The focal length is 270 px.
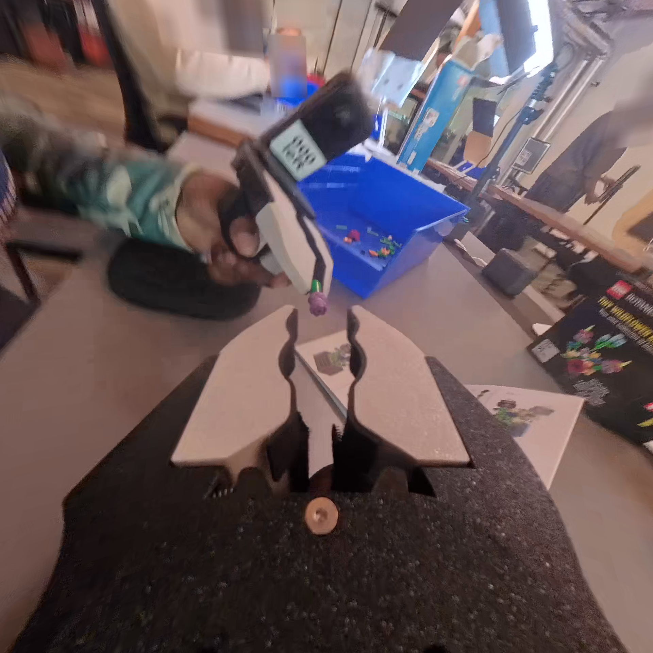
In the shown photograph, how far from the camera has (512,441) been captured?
0.068m

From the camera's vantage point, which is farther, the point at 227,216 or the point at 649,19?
the point at 649,19

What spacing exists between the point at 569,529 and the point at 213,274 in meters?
0.337

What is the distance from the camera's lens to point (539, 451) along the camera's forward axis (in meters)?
0.149

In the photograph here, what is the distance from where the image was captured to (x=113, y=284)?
0.709 ft

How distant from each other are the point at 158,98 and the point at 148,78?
0.148ft

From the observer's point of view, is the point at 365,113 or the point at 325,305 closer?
the point at 325,305

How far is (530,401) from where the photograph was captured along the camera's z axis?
0.200 metres

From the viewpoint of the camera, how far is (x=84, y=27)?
10.312 ft

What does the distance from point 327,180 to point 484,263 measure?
0.380 meters

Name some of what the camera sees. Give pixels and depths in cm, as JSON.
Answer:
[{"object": "black set box", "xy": [607, 356], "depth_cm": 30.8}, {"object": "grey table", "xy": [106, 353], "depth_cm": 18.4}]

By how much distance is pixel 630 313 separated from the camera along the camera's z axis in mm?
295

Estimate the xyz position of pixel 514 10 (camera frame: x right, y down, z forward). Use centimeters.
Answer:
(42.2, -71.2, 61.6)

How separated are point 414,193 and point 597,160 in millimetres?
2989

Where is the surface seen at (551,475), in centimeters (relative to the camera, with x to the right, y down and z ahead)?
(11.0, 7.2, 13.3)

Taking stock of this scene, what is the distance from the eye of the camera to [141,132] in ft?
2.775

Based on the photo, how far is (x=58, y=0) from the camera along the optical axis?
8.979ft

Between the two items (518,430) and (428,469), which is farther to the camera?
(518,430)
